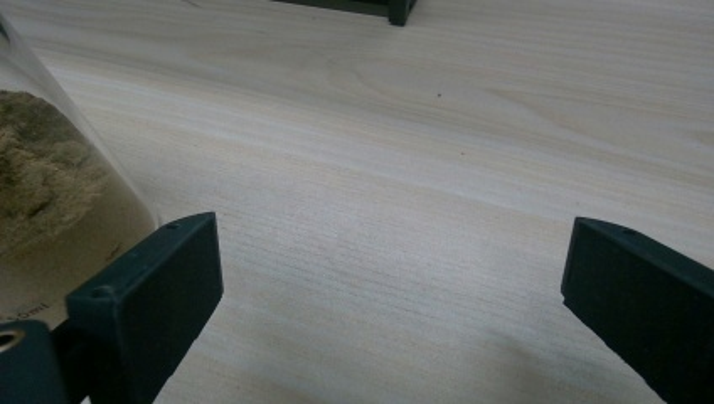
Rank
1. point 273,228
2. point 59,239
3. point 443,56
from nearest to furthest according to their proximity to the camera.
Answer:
point 59,239 → point 273,228 → point 443,56

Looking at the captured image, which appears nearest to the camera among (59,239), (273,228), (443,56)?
(59,239)

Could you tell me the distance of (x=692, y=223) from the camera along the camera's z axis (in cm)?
15.9

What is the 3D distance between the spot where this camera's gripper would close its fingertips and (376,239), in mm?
52

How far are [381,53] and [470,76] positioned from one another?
62 millimetres

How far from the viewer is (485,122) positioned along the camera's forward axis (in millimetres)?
203

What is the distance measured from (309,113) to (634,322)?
178 mm

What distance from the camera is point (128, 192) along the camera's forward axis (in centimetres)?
14.4

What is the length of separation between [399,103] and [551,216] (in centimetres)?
10.3

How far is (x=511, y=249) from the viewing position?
0.157m

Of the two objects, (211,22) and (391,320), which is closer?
(391,320)

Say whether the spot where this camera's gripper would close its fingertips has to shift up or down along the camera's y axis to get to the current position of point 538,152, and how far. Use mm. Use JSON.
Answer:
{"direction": "up", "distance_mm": 32}

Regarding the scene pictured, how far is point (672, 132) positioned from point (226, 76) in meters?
0.258

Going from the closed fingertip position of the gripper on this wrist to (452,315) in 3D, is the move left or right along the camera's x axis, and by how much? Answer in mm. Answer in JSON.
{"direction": "right", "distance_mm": 28}

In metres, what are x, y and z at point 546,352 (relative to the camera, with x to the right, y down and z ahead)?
(0.069, 0.055, 0.133)

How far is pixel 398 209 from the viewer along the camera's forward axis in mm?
172

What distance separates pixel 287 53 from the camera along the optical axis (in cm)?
25.0

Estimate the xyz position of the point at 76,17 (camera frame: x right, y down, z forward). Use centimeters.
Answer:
(-21.9, -14.4, 28.5)

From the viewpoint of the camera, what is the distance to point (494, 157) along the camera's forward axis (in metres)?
0.187

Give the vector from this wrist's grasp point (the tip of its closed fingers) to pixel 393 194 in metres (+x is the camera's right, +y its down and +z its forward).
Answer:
(0.009, -0.010, 0.065)

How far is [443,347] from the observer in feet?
0.445

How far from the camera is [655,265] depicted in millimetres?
72

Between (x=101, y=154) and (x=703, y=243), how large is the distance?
0.241 metres

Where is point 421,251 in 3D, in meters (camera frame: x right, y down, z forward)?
(0.028, 0.022, 0.159)

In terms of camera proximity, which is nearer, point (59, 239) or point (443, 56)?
point (59, 239)

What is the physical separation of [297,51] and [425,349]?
20.6cm

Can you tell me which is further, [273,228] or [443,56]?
[443,56]
